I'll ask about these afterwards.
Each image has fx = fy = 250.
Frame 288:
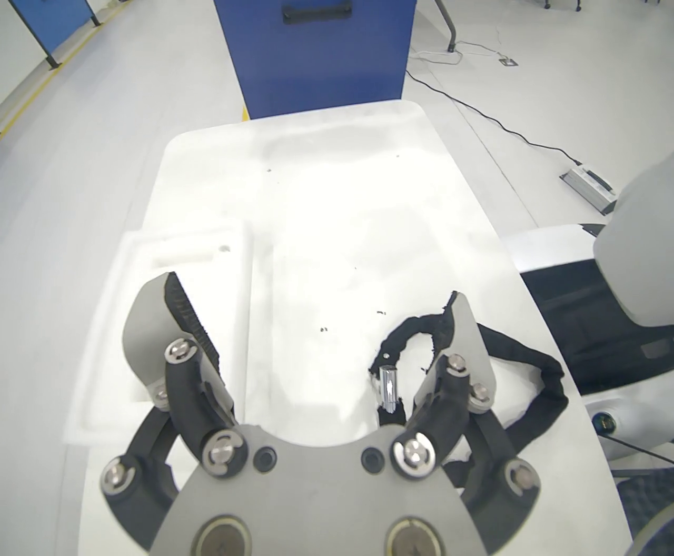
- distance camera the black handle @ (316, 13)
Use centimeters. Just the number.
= 46.7
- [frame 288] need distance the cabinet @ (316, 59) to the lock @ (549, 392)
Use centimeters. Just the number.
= 73.7
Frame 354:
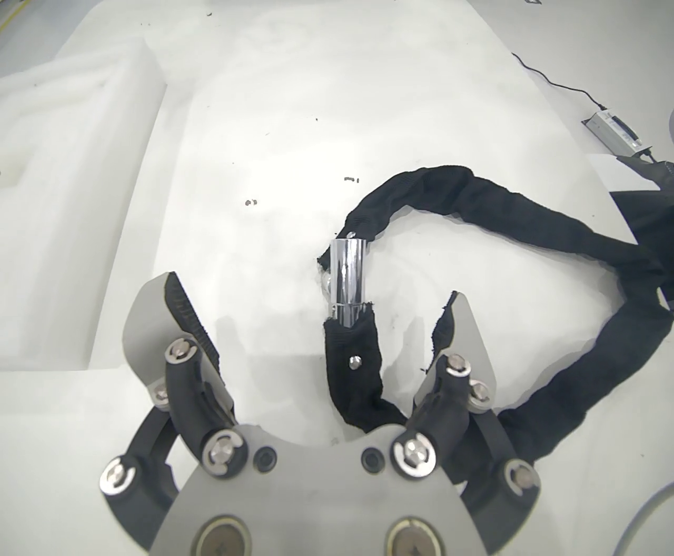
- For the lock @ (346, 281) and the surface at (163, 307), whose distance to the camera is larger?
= lock @ (346, 281)
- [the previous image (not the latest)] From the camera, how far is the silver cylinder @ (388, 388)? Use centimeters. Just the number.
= 26.3
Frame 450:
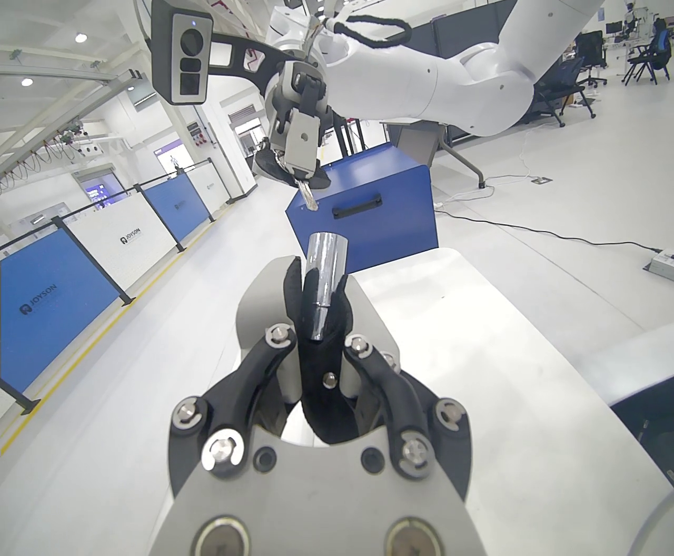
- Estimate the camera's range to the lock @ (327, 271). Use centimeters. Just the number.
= 11.8
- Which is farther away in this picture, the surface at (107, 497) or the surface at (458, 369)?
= surface at (107, 497)
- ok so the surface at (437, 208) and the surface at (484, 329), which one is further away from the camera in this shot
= surface at (437, 208)
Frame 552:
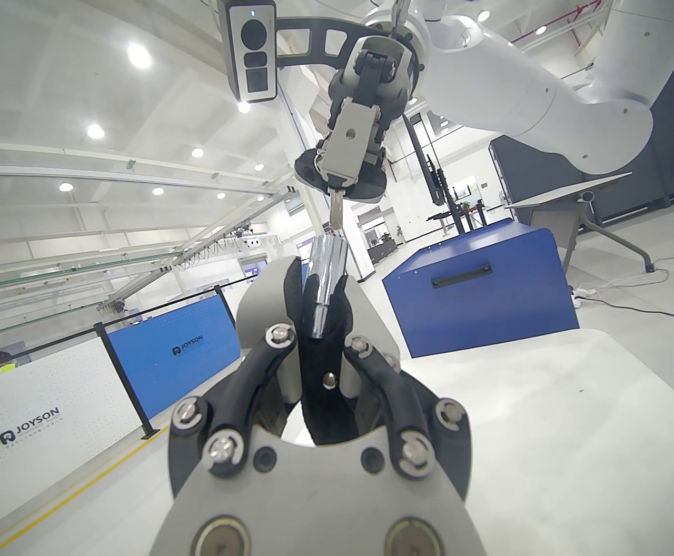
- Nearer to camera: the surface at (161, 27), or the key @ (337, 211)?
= key @ (337, 211)
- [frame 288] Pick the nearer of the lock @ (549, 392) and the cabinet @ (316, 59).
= lock
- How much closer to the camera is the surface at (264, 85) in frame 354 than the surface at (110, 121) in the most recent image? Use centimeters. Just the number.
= 275.2
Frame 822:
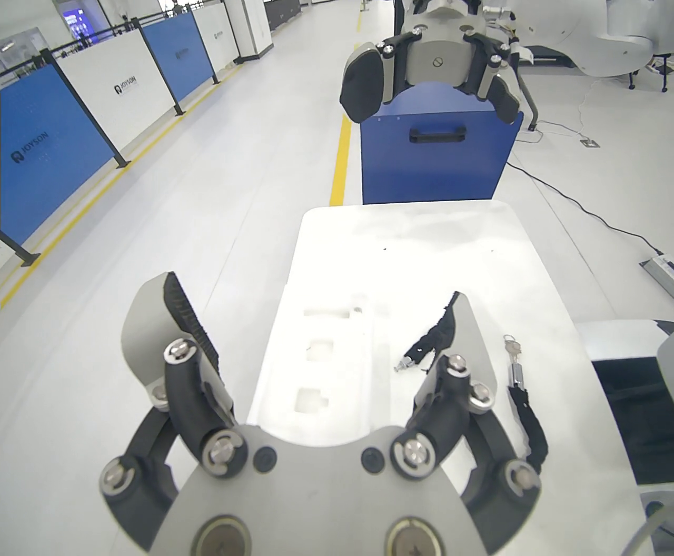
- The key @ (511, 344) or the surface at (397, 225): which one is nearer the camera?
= key @ (511, 344)
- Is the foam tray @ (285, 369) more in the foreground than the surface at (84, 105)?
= yes
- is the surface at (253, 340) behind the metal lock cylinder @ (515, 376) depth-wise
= yes
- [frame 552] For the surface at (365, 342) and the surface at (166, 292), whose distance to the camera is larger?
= surface at (166, 292)
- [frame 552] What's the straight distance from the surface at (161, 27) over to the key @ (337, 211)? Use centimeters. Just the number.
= 382.6
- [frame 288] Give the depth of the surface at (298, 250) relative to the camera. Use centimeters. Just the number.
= 40.1
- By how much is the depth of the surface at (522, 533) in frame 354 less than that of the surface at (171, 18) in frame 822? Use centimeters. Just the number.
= 306.4
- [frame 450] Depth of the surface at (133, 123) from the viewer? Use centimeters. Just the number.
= 495.7
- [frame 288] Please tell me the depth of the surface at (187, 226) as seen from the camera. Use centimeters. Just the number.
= 39.7
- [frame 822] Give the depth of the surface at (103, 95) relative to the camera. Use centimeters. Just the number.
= 250.3
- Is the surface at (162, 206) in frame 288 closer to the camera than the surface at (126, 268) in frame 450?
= yes
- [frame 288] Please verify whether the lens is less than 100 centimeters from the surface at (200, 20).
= no
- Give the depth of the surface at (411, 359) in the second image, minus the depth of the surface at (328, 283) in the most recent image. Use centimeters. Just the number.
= -46.6
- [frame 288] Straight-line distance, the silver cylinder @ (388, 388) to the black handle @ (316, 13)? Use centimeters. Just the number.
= 68.5
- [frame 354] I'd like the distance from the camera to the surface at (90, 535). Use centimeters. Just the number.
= 11.8
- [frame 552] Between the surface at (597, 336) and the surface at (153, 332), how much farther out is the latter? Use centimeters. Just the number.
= 242.7
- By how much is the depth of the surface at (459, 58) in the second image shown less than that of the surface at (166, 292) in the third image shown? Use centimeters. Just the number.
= 261.8
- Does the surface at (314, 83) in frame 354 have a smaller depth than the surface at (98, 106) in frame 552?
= yes
